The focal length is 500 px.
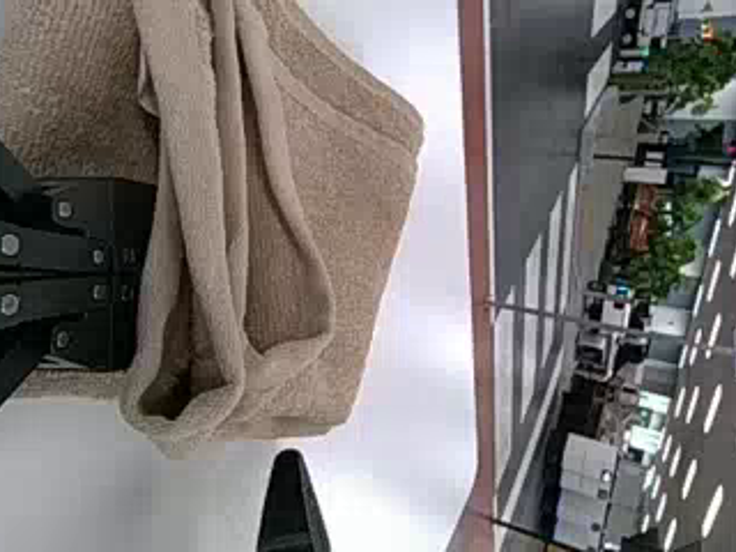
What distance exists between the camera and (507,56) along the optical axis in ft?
10.868

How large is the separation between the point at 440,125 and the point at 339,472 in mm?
328

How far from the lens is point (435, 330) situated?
54.7 centimetres

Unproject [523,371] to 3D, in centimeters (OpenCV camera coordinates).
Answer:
(169.3, 104.0, 537.9)

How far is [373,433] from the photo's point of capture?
0.479 metres

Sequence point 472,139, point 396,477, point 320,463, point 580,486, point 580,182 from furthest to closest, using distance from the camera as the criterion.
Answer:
point 580,486
point 580,182
point 472,139
point 396,477
point 320,463

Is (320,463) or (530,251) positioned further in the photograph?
(530,251)

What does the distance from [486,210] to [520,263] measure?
4.224 ft

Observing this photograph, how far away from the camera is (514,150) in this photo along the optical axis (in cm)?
382.8

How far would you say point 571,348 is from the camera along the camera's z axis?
8.286 m

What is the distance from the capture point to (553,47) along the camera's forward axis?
4.332m

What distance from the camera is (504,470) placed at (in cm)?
548.0

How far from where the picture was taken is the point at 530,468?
6912 mm

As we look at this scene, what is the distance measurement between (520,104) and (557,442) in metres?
6.695

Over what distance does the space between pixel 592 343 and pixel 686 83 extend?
4416 millimetres

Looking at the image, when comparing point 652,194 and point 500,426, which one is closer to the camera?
point 500,426

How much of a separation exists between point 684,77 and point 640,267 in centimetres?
407.4

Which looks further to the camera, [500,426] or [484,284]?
[500,426]

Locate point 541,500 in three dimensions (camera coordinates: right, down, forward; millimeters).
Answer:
(2957, 3819, 8365)

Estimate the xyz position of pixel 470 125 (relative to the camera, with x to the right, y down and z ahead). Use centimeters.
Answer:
(61.4, -90.3, 295.8)

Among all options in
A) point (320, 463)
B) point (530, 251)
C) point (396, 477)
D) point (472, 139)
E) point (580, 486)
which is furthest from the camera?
point (580, 486)

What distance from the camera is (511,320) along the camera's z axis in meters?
4.506

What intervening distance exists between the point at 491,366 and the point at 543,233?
175.5cm
